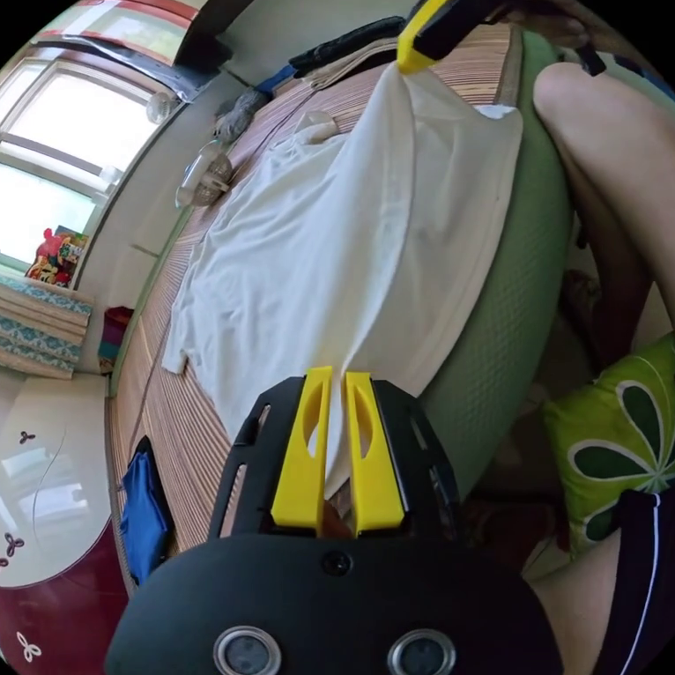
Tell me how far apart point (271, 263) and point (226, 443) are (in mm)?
298

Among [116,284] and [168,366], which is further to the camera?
[116,284]

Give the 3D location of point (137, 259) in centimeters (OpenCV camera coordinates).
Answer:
(-149.4, -64.7, 148.1)

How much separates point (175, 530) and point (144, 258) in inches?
74.92

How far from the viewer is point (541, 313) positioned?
0.222m

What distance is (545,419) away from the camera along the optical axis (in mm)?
247

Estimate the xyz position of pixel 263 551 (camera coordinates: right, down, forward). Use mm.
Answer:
(-17, 48, 42)

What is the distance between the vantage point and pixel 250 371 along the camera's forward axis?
13.06 inches

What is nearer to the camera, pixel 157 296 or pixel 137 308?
pixel 157 296

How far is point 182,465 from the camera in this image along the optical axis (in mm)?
406

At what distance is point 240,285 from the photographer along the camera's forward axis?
0.432m

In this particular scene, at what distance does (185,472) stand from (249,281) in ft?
1.304

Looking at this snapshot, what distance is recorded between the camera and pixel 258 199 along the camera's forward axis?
52.8cm

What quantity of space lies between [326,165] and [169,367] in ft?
1.989

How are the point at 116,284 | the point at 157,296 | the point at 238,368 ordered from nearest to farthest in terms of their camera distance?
1. the point at 238,368
2. the point at 157,296
3. the point at 116,284

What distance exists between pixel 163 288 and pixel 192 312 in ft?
2.366

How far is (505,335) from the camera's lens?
0.208 m

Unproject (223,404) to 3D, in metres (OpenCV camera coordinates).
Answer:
(-0.170, 0.095, 0.334)

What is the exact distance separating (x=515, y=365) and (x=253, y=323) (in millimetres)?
349

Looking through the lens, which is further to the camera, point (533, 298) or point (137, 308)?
point (137, 308)

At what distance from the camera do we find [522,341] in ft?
0.702

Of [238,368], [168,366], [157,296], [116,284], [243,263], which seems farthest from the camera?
[116,284]

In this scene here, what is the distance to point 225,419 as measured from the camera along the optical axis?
0.323 meters
